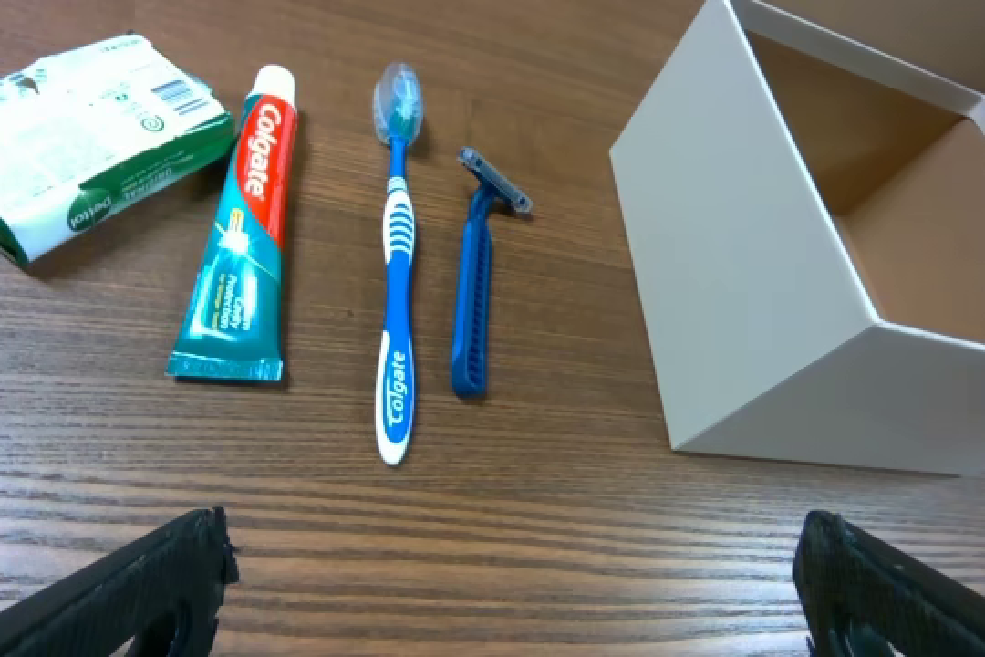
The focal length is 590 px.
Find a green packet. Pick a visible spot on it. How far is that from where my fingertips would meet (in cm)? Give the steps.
Where the fingertips would meet: pixel (510, 540), depth ≈ 9.5 cm
Green packet: pixel (66, 137), depth ≈ 18.9 cm
Ahead = object depth - fingertip depth = 18.9 - 9.5 = 9.4 cm
Right of the fingertips ≈ -14.4 cm
Down from the fingertips ≈ -9.6 cm
Distance = √(ahead² + right² + down²) = √(9.4² + (-14.4)² + (-9.6)²) = 19.7 cm
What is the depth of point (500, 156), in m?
0.307
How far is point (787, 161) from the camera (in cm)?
21.1
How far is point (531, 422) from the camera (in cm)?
23.1
